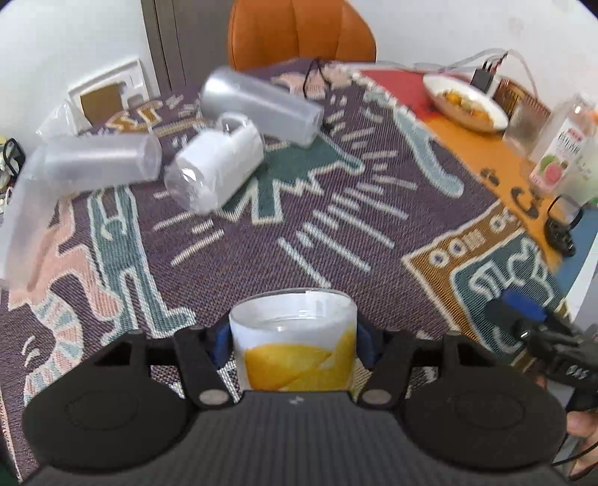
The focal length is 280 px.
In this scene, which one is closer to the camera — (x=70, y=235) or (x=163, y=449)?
(x=163, y=449)

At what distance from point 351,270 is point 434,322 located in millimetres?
88

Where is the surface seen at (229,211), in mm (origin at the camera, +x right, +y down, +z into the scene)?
(-65, -38, 266)

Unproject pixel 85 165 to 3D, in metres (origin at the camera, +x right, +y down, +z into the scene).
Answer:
(-0.242, -0.098, 0.240)

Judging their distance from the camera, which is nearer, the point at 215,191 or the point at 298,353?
the point at 298,353

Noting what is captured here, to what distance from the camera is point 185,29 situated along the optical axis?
1041mm

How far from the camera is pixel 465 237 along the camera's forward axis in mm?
264

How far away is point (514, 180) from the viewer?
1.133 ft

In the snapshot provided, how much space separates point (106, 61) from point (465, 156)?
1.632 meters

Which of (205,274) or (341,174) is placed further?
(341,174)

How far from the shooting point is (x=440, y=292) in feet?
0.753

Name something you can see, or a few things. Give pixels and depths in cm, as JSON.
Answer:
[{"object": "cup", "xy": [295, 337], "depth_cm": 9.6}, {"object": "cloth", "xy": [336, 232], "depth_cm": 26.0}]

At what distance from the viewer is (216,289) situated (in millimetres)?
226

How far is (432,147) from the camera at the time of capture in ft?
1.053

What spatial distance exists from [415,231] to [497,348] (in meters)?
0.147

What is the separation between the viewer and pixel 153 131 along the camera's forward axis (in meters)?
0.339

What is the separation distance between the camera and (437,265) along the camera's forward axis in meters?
0.243

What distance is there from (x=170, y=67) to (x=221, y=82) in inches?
53.10
